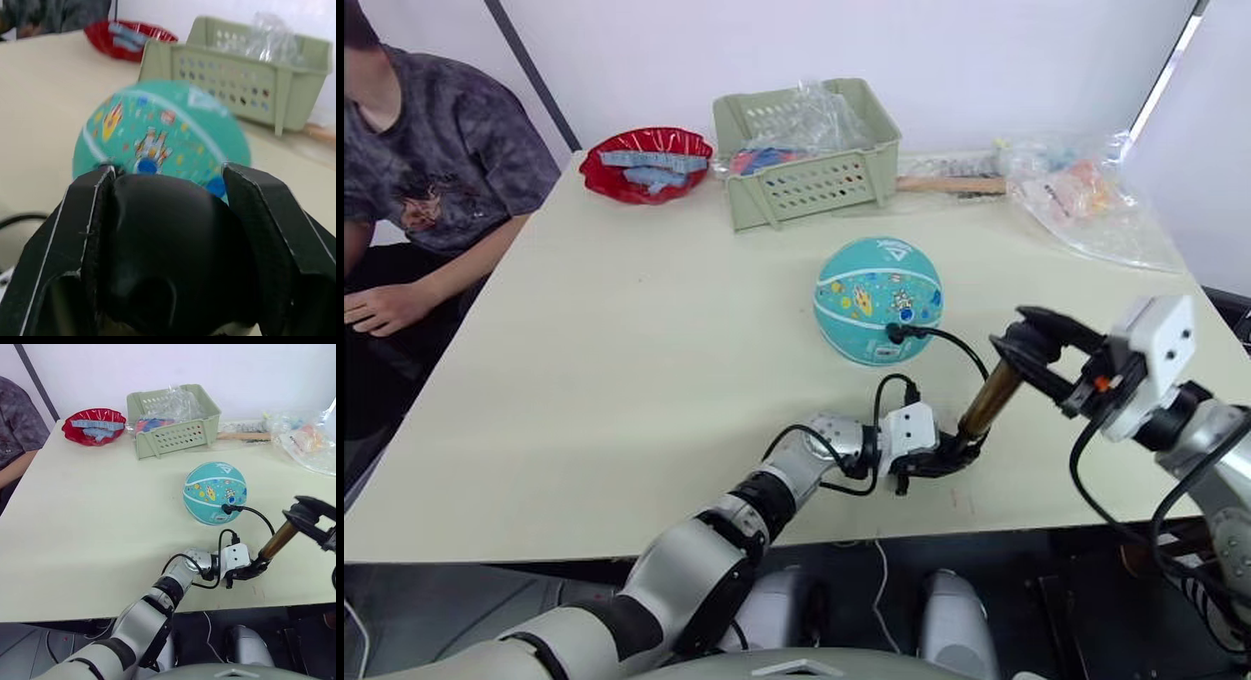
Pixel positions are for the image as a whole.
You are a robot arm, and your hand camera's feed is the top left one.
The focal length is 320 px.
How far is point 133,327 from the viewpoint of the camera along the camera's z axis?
6.3cm

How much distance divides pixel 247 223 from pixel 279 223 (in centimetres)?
1.4

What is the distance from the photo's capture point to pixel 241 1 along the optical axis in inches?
29.59

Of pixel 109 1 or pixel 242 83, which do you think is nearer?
pixel 242 83

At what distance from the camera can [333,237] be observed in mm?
65

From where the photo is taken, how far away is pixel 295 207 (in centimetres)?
6.8

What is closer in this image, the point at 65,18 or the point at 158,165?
the point at 158,165

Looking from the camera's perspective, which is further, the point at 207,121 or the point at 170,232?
the point at 207,121

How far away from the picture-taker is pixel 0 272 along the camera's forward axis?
233 mm

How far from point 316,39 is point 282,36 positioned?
139 mm

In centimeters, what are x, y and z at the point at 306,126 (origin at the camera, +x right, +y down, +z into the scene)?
(22.6, -6.8, 54.7)

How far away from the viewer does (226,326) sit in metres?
0.067

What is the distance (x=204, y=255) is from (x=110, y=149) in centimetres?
19.3

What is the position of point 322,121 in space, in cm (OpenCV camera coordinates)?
(26.0, -8.0, 56.5)

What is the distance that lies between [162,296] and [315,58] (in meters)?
0.669

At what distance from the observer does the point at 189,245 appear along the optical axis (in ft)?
0.227

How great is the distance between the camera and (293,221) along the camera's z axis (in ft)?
0.213
